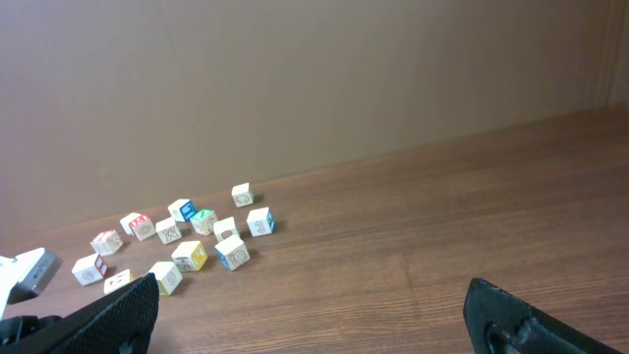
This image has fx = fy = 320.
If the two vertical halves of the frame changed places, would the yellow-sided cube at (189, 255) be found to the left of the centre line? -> no
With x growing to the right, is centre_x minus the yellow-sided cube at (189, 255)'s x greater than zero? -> yes
